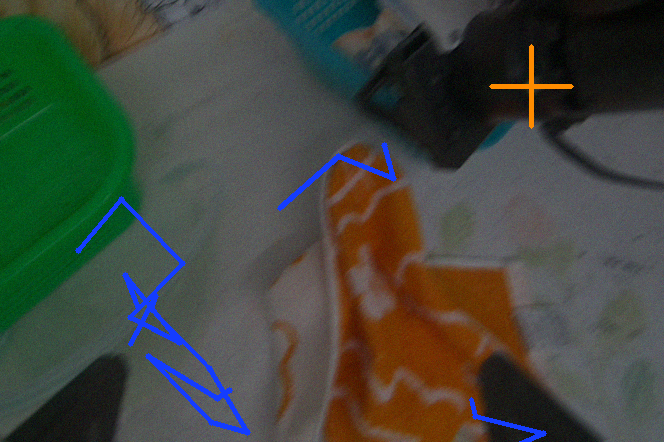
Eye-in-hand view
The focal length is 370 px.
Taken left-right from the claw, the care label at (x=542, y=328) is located 0.194 meters to the right.
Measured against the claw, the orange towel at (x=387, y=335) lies right.
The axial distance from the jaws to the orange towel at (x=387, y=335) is 0.113 meters.
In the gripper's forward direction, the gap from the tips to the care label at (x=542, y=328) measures 0.145 meters.
